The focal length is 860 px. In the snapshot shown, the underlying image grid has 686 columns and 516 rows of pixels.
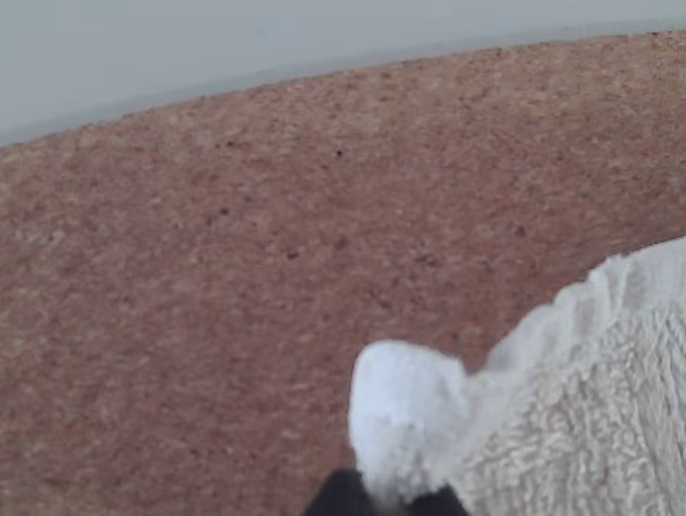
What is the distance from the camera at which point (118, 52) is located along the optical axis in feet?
0.44

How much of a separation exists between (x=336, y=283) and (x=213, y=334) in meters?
0.02

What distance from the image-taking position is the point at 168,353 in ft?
0.40

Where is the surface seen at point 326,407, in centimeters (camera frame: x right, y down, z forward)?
(-0.2, 2.1, 12.2)

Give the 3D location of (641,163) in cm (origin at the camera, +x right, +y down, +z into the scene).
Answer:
(4.9, -1.6, 13.3)

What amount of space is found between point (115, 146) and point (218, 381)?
40mm

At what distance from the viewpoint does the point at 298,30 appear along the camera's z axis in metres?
0.14

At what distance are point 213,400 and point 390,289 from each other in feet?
0.10

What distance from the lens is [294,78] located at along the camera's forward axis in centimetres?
13.4

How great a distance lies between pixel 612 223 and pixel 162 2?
8.2 cm

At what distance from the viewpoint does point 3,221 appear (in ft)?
0.41

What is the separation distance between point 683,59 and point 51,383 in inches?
4.65

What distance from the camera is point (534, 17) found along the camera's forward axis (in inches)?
5.47

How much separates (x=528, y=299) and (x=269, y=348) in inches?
1.55

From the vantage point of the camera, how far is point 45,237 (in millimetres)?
125

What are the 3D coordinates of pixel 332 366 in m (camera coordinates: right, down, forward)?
(-0.001, 0.016, 0.123)

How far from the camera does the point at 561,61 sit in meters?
0.14

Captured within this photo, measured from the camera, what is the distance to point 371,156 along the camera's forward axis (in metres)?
0.13
